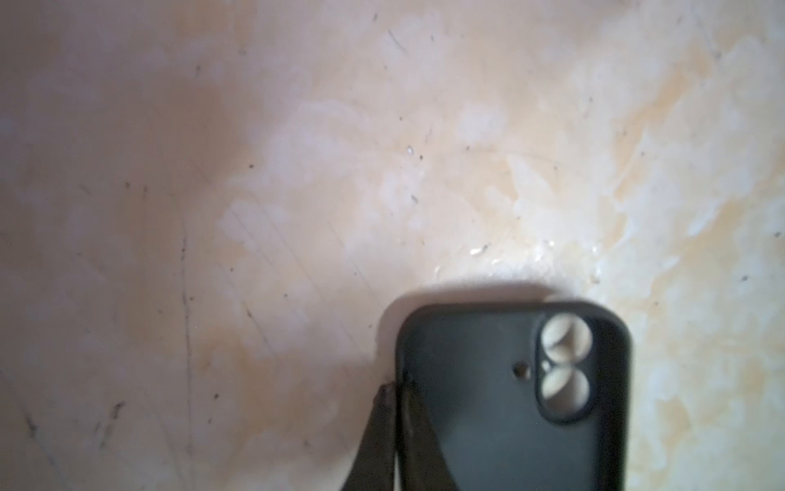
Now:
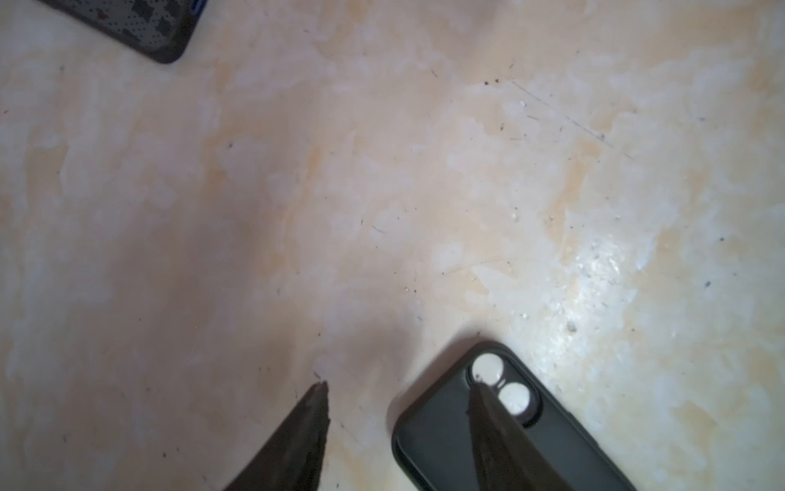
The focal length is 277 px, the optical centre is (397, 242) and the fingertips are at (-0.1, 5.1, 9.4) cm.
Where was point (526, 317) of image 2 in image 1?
[551, 247]
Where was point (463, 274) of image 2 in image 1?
[494, 160]
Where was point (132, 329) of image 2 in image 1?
out of view
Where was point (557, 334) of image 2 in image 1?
[576, 279]
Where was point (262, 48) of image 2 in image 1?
out of view
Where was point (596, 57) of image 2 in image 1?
out of view
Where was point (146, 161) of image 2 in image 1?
out of view
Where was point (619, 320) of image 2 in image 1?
[646, 288]
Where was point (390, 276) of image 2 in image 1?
[392, 120]
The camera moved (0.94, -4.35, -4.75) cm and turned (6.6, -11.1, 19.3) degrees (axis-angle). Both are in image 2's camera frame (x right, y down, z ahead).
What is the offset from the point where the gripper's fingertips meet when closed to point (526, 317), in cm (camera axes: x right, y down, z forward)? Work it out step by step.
Match in image 1: (551, 247)
Lens distortion: small
Corrected for the turn = (551, 247) rotated by (-6.6, 11.1, -19.3) degrees = (627, 213)
Disparity in y = 213 - 317 = -104 px
Pixels from centre = 213 - 242 = -29 px
Depth = (focal length · move down - pixels from centre · move ahead) / disparity = (277 · (-4.35) - (-29) · (-4.75)) / (-104) = (-1204.95 - 137.75) / (-104) = -1342.7 / (-104) = 12.9 cm
Right of the camera ≈ 6.0 cm
Down from the camera ≈ 3.3 cm
Offset = (right, down, depth) - fingertips = (6.0, 3.3, 12.9) - (-0.1, 5.1, 9.4) = (6.1, -1.8, 3.5) cm
If I closed now, would that point be between the fingertips? no
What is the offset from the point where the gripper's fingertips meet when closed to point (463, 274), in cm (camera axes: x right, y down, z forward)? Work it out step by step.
Match in image 1: (494, 160)
Lens distortion: small
Corrected for the turn = (494, 160) rotated by (-6.6, 11.1, -19.3) degrees = (524, 151)
Disparity in y = 151 - 274 = -123 px
Pixels from centre = 151 - 242 = -91 px
Depth = (focal length · move down - pixels from centre · move ahead) / disparity = (277 · (-4.35) - (-91) · (-4.75)) / (-123) = (-1204.95 - 432.25) / (-123) = -1637.2 / (-123) = 13.3 cm
Right of the camera ≈ 3.1 cm
Down from the camera ≈ 1.4 cm
Offset = (right, down, depth) - fingertips = (3.1, 1.4, 13.3) - (-0.1, 5.1, 9.4) = (3.2, -3.7, 3.9) cm
If I closed now, would that point be between the fingertips? no
